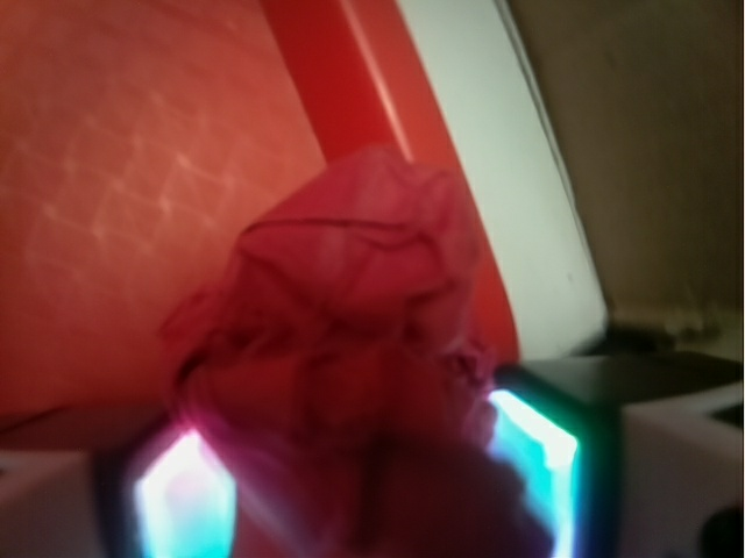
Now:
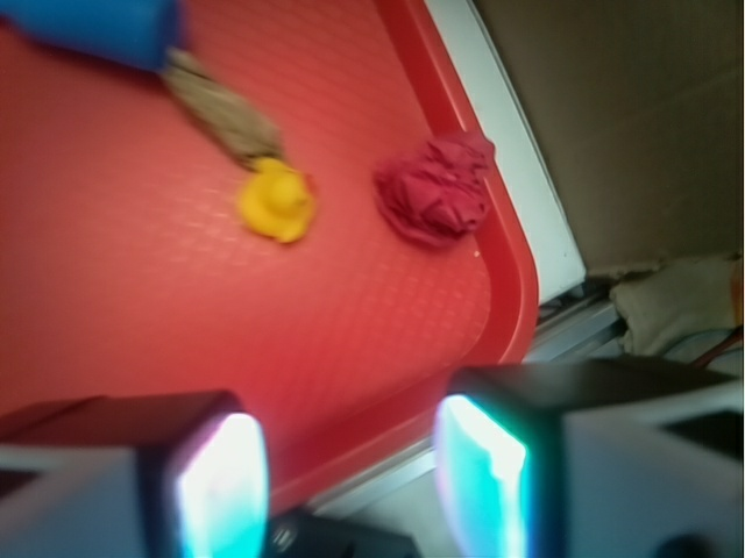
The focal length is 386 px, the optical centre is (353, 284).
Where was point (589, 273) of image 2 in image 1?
[614, 317]
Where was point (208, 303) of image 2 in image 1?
out of view
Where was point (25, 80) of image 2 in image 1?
out of view
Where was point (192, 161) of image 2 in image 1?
out of view
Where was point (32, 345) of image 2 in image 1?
out of view
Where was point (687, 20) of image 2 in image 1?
out of view
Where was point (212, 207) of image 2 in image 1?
out of view
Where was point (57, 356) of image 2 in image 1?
out of view
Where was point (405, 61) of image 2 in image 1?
out of view
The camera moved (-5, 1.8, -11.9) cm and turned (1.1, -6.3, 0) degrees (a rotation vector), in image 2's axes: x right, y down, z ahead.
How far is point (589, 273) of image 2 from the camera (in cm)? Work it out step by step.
Match in image 1: (614, 317)
Lens distortion: too large to triangulate
Estimated depth ≈ 21.6 cm
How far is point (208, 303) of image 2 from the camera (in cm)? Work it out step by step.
Match in image 1: out of view, so can't triangulate
Estimated depth ≈ 16.6 cm
